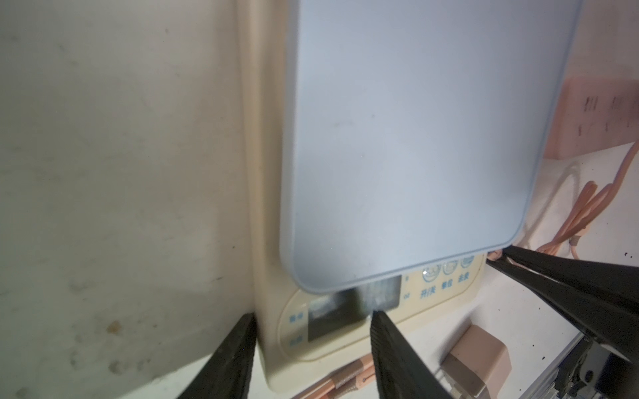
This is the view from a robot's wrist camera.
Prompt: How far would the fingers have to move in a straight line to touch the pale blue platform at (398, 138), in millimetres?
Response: 77

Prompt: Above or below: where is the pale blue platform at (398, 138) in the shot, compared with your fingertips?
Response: above

